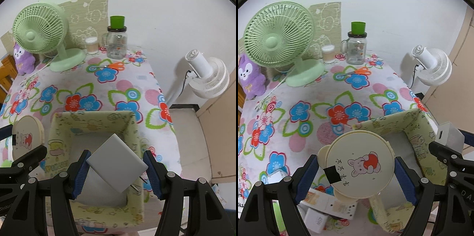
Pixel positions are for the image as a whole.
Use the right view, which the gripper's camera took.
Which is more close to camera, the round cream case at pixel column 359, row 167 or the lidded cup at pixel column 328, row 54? the round cream case
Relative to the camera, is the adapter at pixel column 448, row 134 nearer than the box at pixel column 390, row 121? yes
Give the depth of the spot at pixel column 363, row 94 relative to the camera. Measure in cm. 35.3 cm
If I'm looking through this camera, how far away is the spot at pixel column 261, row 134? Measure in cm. 26.6 cm
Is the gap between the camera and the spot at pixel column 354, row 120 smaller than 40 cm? yes
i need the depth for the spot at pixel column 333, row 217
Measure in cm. 17.3 cm
